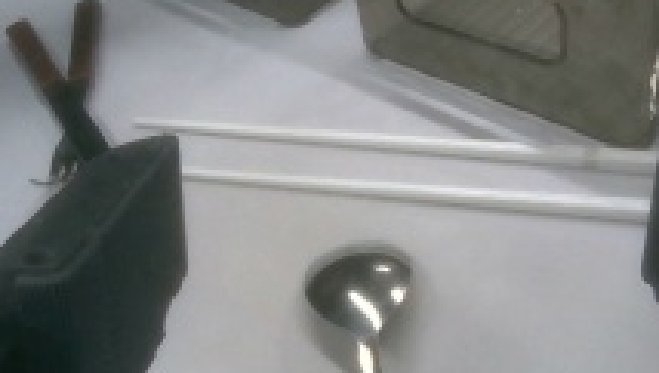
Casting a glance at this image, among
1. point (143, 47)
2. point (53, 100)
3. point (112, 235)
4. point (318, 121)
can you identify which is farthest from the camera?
point (143, 47)

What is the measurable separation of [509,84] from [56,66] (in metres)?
0.265

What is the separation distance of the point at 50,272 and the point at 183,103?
0.939 feet

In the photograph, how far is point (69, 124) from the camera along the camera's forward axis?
0.337 metres

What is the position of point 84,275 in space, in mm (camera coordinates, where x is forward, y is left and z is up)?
(69, 25, -9)

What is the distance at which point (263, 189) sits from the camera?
28.5 centimetres

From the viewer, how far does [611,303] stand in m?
0.214

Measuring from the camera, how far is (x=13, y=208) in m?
0.308

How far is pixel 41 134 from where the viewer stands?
1.141 ft

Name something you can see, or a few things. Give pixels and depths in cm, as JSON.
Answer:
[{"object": "spoon", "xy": [364, 300], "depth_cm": 23.2}]

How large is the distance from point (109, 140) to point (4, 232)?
64mm

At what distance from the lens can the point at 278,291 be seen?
245 millimetres

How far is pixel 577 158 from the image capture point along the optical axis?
0.261 metres

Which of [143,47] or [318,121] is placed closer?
[318,121]

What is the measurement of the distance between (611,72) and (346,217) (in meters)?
0.113

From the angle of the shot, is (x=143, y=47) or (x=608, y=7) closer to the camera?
(x=608, y=7)

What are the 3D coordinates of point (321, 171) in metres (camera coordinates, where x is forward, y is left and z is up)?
(0.286, 0.003, 0.007)

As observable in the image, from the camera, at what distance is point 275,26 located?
383 millimetres
